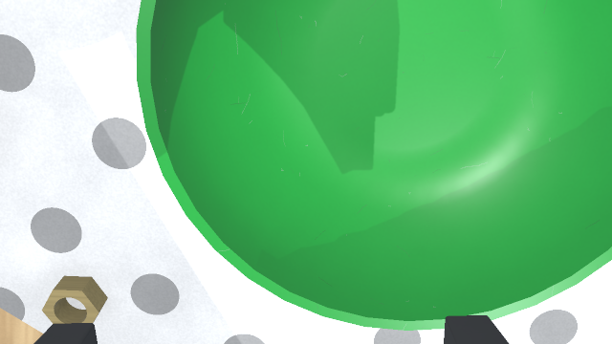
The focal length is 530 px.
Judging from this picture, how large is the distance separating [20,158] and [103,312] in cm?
5.9

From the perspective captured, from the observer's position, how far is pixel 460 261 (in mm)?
150

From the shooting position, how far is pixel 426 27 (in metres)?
0.143

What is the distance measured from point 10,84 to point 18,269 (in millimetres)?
63

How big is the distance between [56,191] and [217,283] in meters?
0.059

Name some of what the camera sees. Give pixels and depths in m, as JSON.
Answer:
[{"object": "bowl", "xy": [388, 147], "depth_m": 0.155}, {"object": "nut", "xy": [79, 291], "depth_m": 0.169}]

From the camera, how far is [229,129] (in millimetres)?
142

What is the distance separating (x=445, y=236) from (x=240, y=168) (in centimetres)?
6.2

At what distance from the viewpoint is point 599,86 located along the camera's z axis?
139mm

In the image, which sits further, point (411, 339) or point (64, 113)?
point (411, 339)

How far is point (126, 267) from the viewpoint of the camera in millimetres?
175

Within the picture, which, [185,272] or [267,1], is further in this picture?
[185,272]

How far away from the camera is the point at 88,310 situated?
6.74 inches

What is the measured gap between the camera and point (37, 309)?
0.182 metres

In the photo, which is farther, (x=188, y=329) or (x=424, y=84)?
(x=188, y=329)

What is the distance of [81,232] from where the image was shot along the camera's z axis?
17.1cm

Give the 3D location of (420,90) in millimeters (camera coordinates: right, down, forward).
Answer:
(32, -23, 149)

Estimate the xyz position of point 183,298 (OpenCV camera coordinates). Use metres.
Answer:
(-0.042, 0.043, 0.179)
